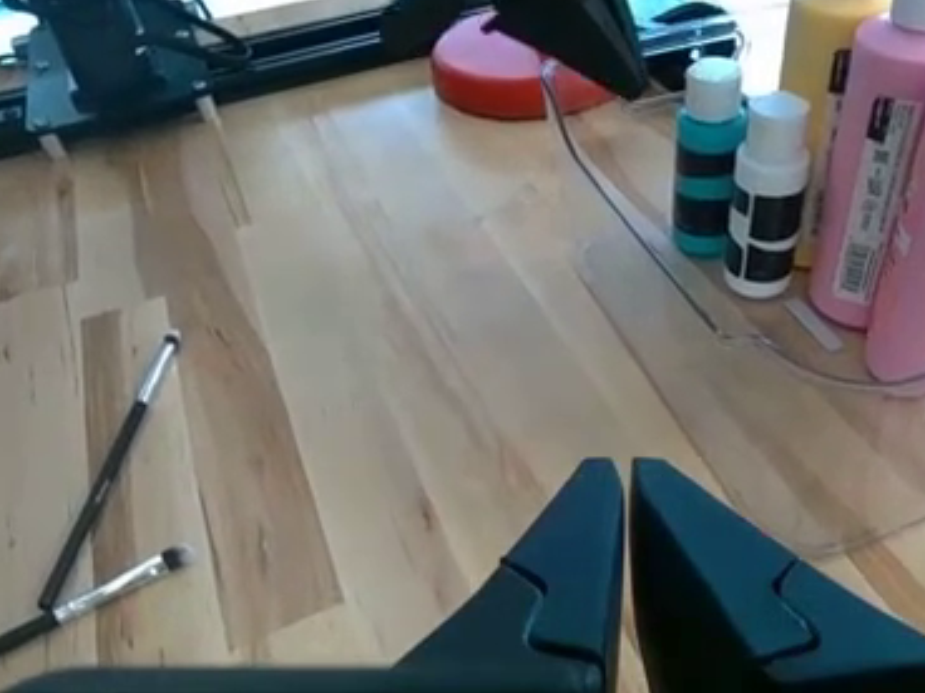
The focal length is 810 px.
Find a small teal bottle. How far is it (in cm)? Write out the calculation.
Position in the image: (710, 129)
Edges: (704, 257), (715, 59)
Apparent span = sqrt((715 - 704)**2 + (257 - 59)**2) = 198 px
Real span ~ 10.5 cm
Depth = focal length * real span / apparent span = 810 * 10.5 / 198 = 43.0 cm
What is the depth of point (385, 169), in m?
0.53
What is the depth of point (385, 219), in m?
0.49
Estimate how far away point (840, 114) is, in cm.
35.0
